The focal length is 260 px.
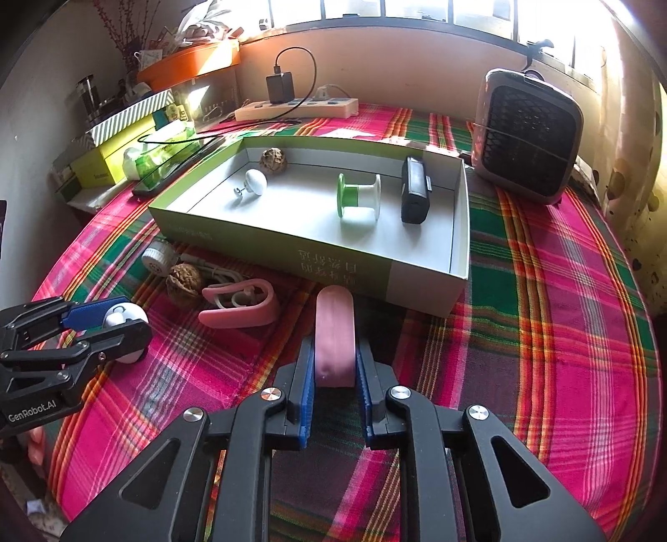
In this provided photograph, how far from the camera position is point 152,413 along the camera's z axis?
106 millimetres

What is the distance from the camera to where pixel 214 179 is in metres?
0.236

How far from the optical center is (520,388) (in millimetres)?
103

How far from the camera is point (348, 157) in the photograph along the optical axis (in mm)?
230

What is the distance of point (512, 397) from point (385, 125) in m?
0.397

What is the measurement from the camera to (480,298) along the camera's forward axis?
141 millimetres

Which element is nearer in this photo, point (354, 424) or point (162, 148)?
point (354, 424)

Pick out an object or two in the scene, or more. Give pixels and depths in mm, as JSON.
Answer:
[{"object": "pink curved plastic clip", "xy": [240, 307], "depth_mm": 134}, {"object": "green-and-white spool", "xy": [359, 196], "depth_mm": 175}]

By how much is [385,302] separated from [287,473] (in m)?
0.104

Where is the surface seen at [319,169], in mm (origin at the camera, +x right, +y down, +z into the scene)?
(-13, -113, 245)

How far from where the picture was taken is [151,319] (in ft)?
0.482

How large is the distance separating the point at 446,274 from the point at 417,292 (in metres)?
0.020

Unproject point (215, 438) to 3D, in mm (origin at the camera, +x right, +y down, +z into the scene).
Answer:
(-35, 48, 61)

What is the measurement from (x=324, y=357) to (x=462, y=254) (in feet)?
0.300

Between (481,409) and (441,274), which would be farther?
(441,274)

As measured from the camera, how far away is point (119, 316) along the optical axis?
0.121m

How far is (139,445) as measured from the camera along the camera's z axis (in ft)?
0.301

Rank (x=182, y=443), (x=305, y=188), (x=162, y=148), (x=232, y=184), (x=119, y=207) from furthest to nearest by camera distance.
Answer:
(x=162, y=148) → (x=119, y=207) → (x=232, y=184) → (x=305, y=188) → (x=182, y=443)
